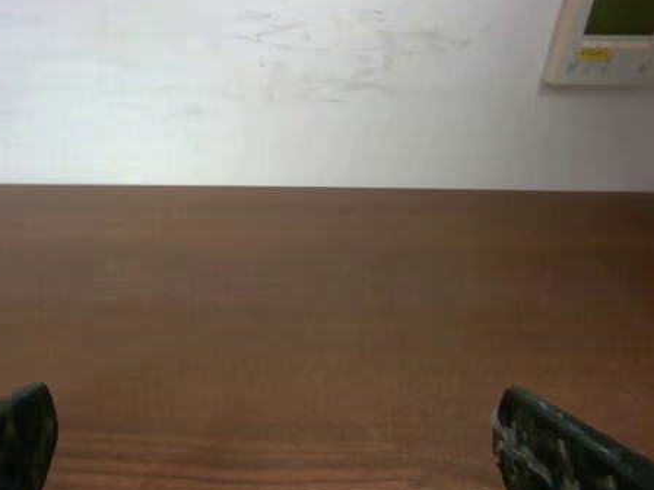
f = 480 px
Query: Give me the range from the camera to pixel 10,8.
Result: 48.2 centimeters
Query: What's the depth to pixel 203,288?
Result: 41.6 centimeters
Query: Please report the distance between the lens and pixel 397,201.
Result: 60.3 centimeters
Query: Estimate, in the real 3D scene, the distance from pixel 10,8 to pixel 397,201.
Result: 49.4 centimeters
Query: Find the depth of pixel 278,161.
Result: 60.5 centimeters
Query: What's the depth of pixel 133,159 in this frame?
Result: 58.2 centimeters
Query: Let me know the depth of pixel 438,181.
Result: 64.5 centimeters
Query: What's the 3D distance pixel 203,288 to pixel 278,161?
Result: 24.3 centimeters
